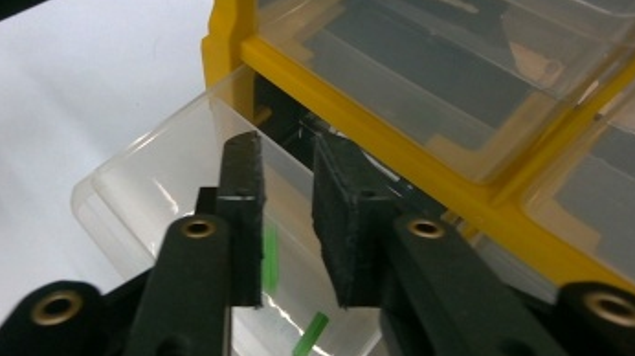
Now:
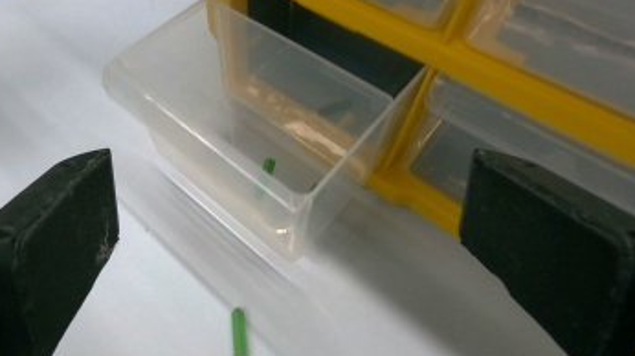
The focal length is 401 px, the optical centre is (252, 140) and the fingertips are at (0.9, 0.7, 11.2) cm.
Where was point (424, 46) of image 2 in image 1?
[466, 203]
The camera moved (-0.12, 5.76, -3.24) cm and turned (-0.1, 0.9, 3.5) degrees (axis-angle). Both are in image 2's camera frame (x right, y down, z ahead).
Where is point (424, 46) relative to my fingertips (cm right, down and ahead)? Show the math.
Match in image 1: (466, 203)
Lens distortion: small
Without the rotation = (466, 203) rotated by (0.1, -0.9, -3.5) degrees = (461, 189)
Shift in y = 189 - 46 = 143 px
Pixels from centre = 189 - 140 = 49 px
Depth = (focal length * move down - pixels from centre * move ahead) / shift = (401 * 5.76 - 49 * (-3.24)) / 143 = (2309.76 - (-158.76)) / 143 = 2468.52 / 143 = 17.3 cm
Right of the camera = (x - centre x) * depth / focal length = (424 - 252) * 17.3 / 401 = 7.4 cm
Down from the camera = (y - centre y) * depth / focal length = (46 - 140) * 17.3 / 401 = -4.1 cm
From the fingertips = (right, down, depth) - fingertips = (7.4, -4.1, 17.3) - (0.9, 0.7, 11.2) = (6.5, -4.8, 6.1) cm
Between the fingers? no
